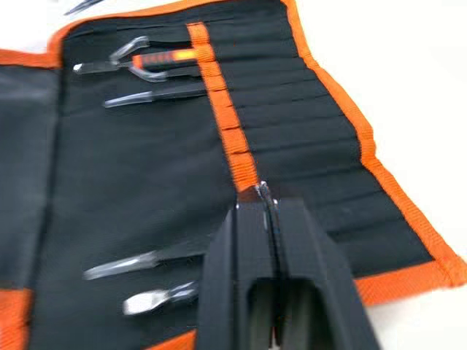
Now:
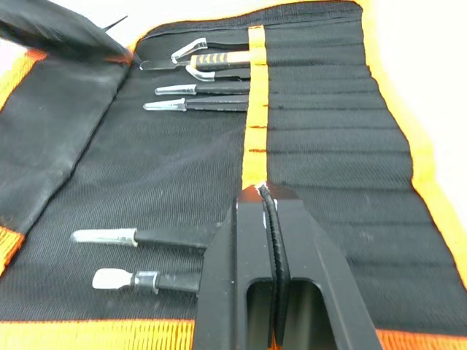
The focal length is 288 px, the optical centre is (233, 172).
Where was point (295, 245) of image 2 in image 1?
on the gripper
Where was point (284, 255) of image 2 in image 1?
on the gripper
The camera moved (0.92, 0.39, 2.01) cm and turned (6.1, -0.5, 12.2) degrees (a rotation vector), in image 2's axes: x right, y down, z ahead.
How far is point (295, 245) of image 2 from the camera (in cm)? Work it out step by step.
Same point in image 1: it moves with the camera, so can't triangulate
Depth by eye ≈ 6.4 cm
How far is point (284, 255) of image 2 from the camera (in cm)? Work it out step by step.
Same point in image 1: it moves with the camera, so can't triangulate
Depth by eye ≈ 6.2 cm
